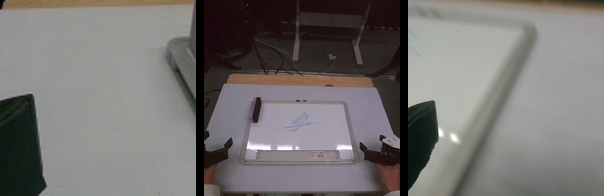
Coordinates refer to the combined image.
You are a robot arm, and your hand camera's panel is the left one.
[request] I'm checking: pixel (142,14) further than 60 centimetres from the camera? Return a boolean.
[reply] False
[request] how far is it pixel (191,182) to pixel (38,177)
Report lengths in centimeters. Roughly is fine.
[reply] They're about 15 centimetres apart.
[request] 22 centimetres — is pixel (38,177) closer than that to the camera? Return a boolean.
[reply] True
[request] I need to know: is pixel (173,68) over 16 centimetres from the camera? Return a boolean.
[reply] True
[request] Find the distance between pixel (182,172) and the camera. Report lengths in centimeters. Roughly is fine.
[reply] It's 22 centimetres away.
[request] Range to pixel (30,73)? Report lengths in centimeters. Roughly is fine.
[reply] I'd estimate 33 centimetres.
